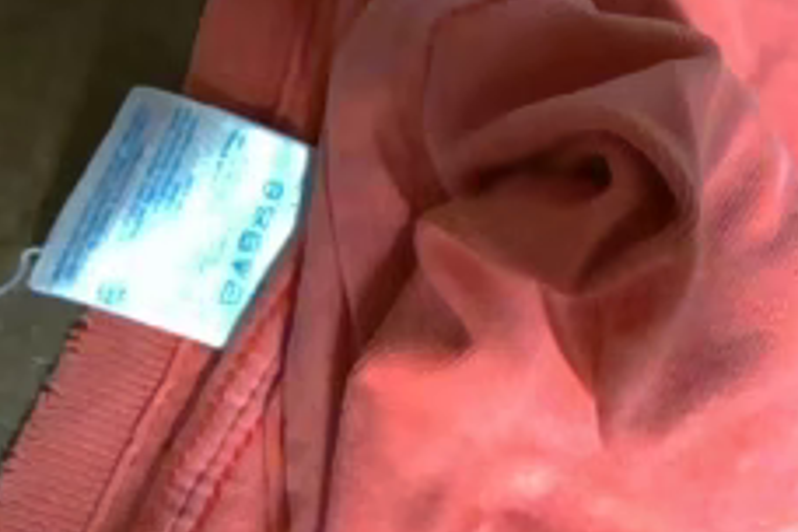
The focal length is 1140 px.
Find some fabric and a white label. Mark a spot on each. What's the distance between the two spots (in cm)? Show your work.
Fabric: pixel (645, 477), depth ≈ 15.8 cm
White label: pixel (173, 232), depth ≈ 15.9 cm
Gap in the image plane ≈ 7.4 cm
Depth gap = 15.9 − 15.8 = 0.1 cm
Total distance = √(gap in the image plane² + depth gap²) = √(7.4² + 0.1²) = 7.4 cm
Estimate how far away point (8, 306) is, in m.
0.159
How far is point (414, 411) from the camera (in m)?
0.154
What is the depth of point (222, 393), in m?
0.164
